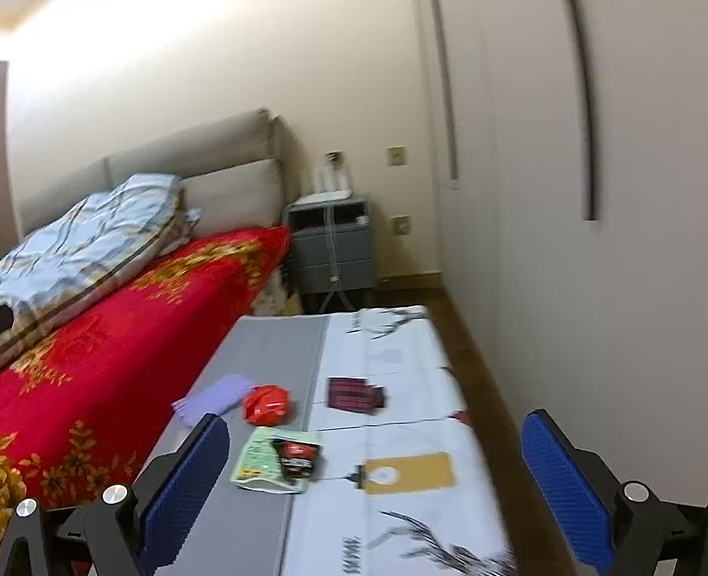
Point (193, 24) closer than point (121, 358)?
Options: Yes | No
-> No
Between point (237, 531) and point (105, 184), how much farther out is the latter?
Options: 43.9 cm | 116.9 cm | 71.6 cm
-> 116.9 cm
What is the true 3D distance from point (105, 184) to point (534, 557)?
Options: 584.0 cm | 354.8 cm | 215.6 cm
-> 215.6 cm
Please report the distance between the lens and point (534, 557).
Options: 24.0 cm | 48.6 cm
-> 48.6 cm
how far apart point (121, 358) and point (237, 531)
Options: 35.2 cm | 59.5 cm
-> 35.2 cm
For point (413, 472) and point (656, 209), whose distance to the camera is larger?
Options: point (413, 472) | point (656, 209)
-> point (413, 472)
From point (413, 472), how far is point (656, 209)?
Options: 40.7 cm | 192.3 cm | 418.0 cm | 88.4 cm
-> 40.7 cm
